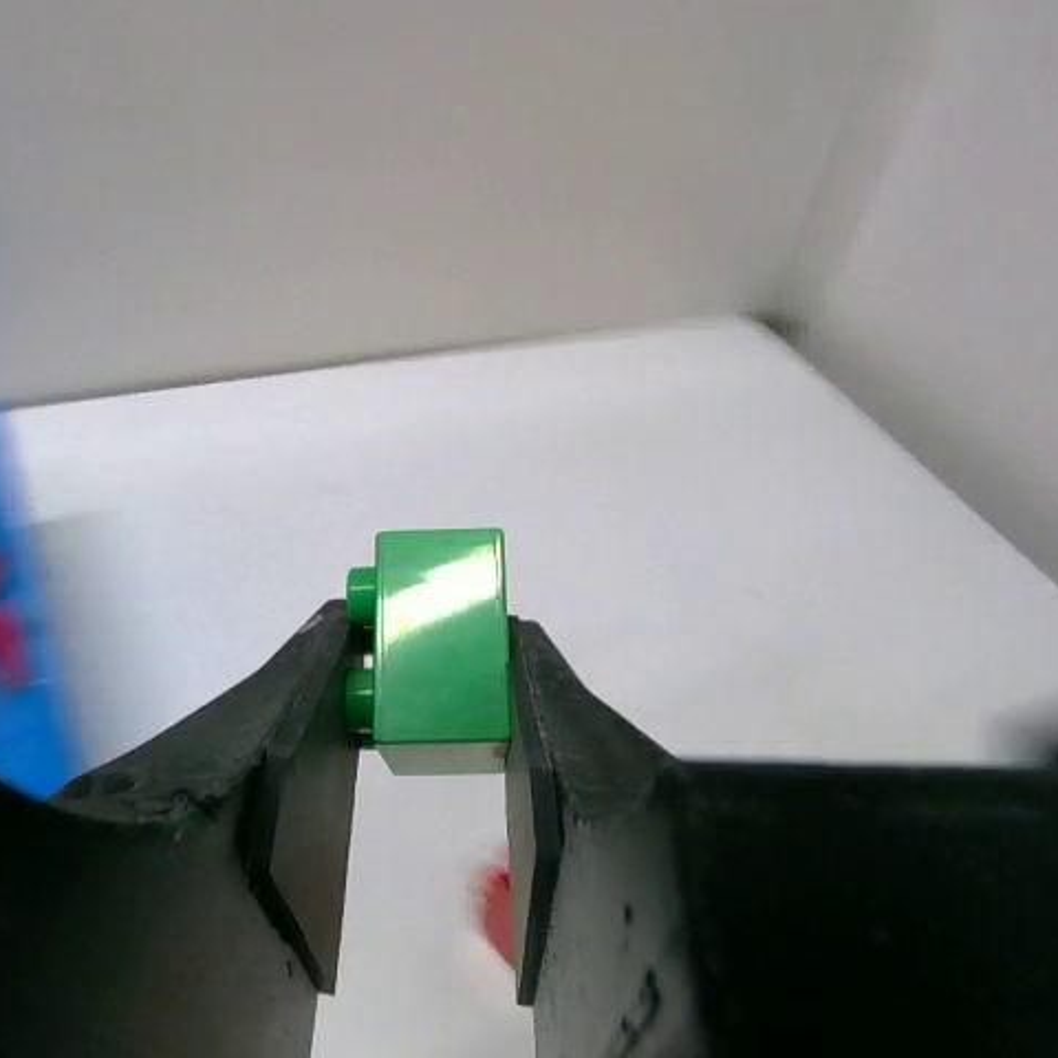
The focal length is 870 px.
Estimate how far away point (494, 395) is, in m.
0.740
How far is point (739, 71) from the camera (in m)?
0.683
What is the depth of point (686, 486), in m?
0.701
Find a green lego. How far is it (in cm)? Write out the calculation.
Location: (433, 693)
Opposite edges: (373, 651), (508, 651)
Apparent size = 508 - 373 = 135 px
Actual size ~ 1.9 cm
Depth = focal length * actual size / apparent size = 870 * 1.9 / 135 = 12.2 cm
